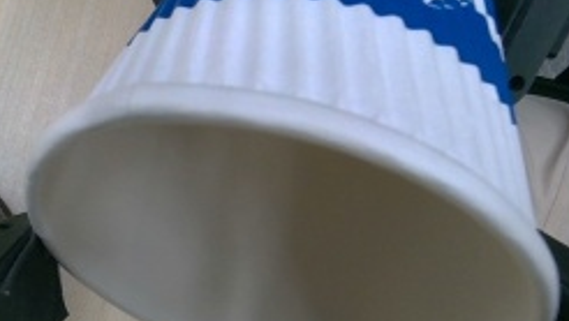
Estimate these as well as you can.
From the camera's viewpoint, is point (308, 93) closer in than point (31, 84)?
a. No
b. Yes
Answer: b. Yes
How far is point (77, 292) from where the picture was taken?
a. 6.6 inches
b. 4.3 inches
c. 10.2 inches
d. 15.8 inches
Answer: a. 6.6 inches
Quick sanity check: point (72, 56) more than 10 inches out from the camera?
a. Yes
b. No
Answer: b. No
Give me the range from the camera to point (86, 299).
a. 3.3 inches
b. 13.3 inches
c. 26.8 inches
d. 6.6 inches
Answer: d. 6.6 inches
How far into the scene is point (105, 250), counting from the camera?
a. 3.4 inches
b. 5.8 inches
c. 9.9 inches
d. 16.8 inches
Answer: a. 3.4 inches
